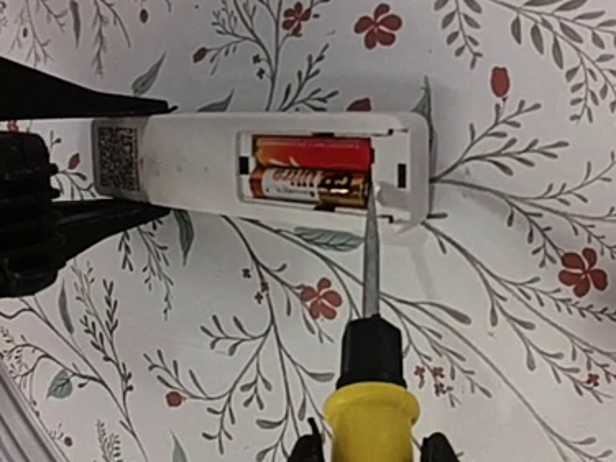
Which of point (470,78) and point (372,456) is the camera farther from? point (470,78)
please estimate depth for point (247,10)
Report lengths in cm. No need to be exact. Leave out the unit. 21
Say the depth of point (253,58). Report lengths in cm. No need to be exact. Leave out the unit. 21
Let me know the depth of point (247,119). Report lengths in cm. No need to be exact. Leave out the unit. 18
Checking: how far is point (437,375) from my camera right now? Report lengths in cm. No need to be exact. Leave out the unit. 17
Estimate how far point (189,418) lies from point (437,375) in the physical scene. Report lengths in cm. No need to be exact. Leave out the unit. 11
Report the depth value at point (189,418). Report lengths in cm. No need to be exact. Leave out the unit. 23
